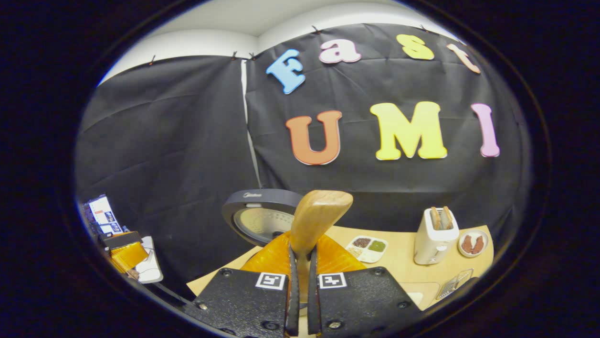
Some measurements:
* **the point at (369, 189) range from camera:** 69.7 centimetres.
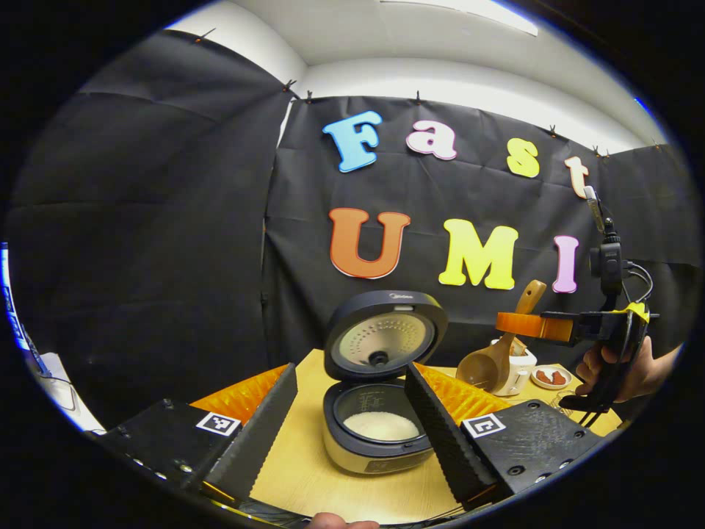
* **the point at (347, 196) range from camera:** 92.5 centimetres.
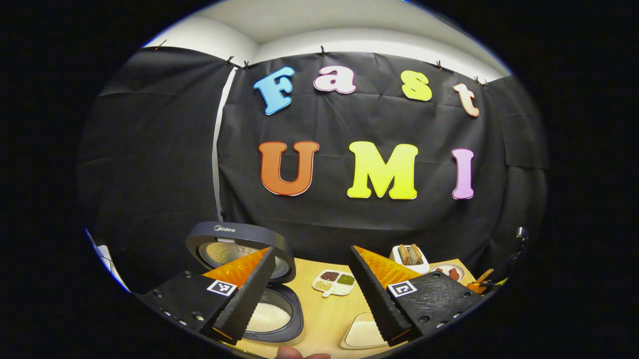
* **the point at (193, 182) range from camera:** 64.1 centimetres.
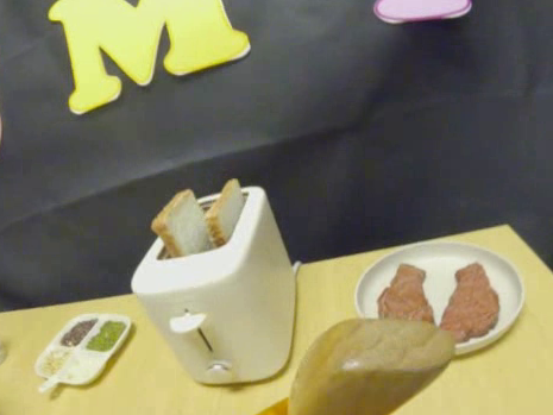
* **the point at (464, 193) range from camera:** 61.4 centimetres.
